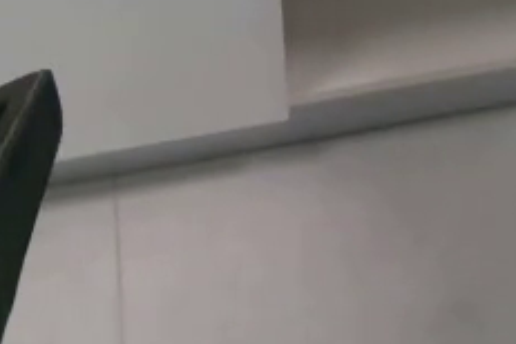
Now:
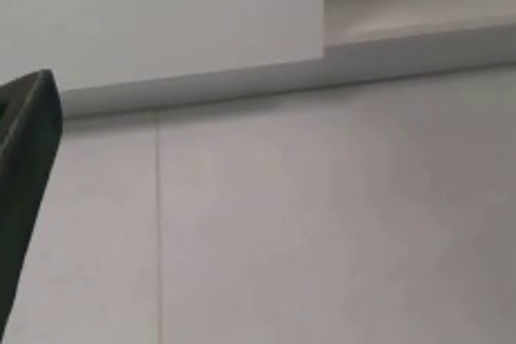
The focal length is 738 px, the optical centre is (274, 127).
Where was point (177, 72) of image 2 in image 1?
[131, 143]
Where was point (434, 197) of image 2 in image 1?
[412, 261]
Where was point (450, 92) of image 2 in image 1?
[423, 143]
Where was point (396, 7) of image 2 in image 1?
[363, 61]
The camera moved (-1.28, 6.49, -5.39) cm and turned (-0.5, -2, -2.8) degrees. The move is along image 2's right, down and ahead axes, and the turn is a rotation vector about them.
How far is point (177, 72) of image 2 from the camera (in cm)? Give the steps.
In image 1: (131, 143)
Lens distortion: small
Corrected for the turn = (131, 143) rotated by (0.5, 2, 2.8) degrees = (157, 130)
Parallax in y = 130 - 72 = 58 px
Pixels from centre = 130 - 127 = 3 px
Depth = (focal length * move down - pixels from centre * move ahead) / parallax = (738 * 6.49 - 3 * (-5.39)) / 58 = (4789.62 - (-16.17)) / 58 = 4805.79 / 58 = 82.9 cm
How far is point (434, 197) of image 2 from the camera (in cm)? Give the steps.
In image 1: (412, 261)
Lens distortion: small
Corrected for the turn = (412, 261) rotated by (0.5, 2, 2.8) degrees = (432, 263)
Parallax in y = 263 - 197 = 66 px
Pixels from centre = 263 - 127 = 136 px
Depth = (focal length * move down - pixels from centre * move ahead) / parallax = (738 * 6.49 - 136 * (-5.39)) / 66 = (4789.62 - (-733.04)) / 66 = 5522.66 / 66 = 83.7 cm
